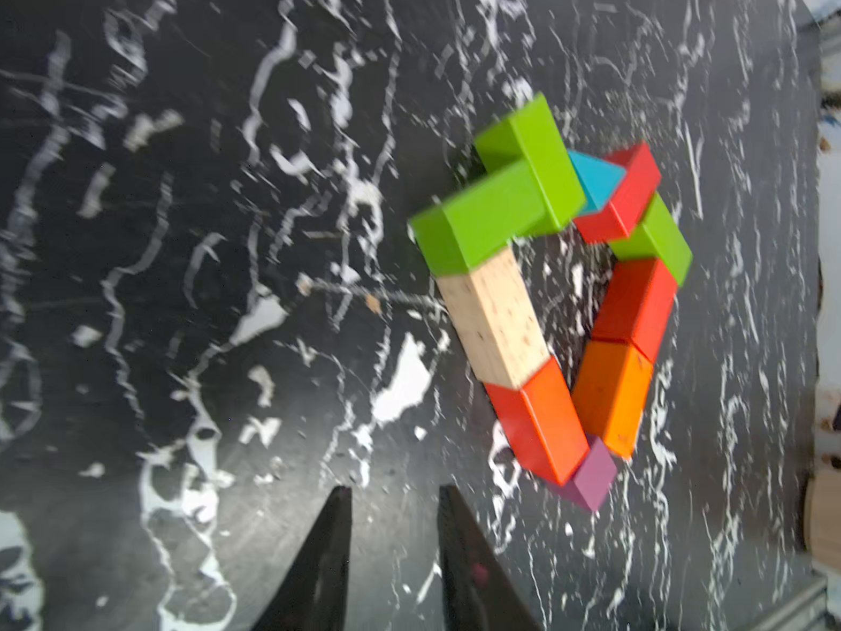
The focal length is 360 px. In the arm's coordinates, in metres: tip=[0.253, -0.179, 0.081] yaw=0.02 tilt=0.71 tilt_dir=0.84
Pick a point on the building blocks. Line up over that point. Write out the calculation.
Building blocks: at (618, 388)
Spot straight below the gripper: (316, 433)
Error right in the picture: about 0.171 m
Error up in the picture: about 0.007 m
Picture right, in the arm's axes = (cos(yaw), sin(yaw)) = (cos(0.02), sin(0.02)) = (1.000, 0.020)
Picture up, in the arm's axes = (-sin(yaw), cos(yaw)) = (-0.020, 1.000)
Move = error right * picture right + error up * picture up = 0.171 * (1.000, 0.020) + 0.007 * (-0.020, 1.000) = (0.171, 0.010) m
Target = tip + move = (0.253, -0.179) + (0.171, 0.010) = (0.424, -0.169) m
Distance to move = sqrt(0.171^2 + 0.010^2) = 0.171 m
Lined up before moving (within 0.02 m)? 0.171 >= 0.02, so no
